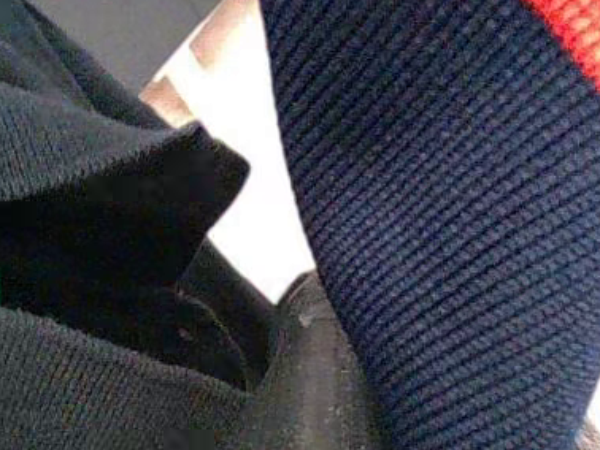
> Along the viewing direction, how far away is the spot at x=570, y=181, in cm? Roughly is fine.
5
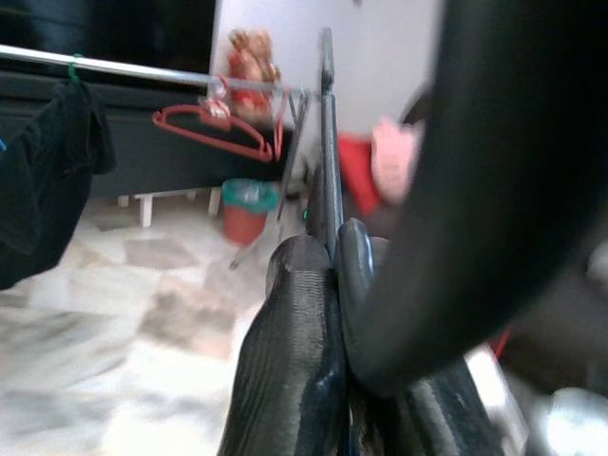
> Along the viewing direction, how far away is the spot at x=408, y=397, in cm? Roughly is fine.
6
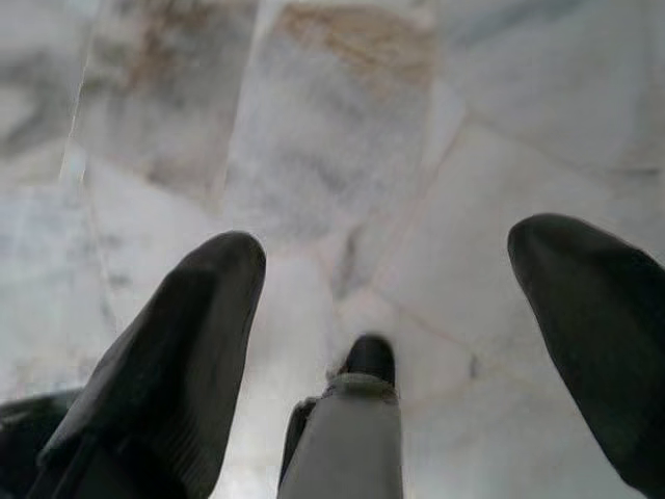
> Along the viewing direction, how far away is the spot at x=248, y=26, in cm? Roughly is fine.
69
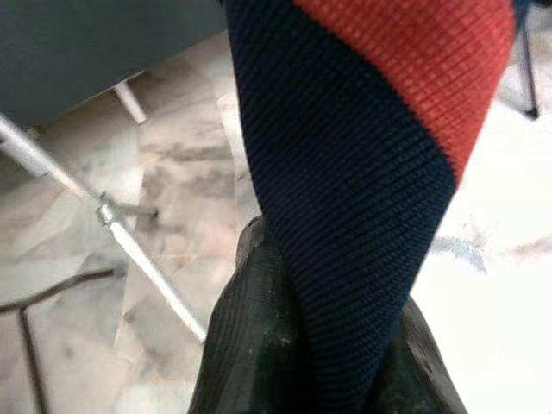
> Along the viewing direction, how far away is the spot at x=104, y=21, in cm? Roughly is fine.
86
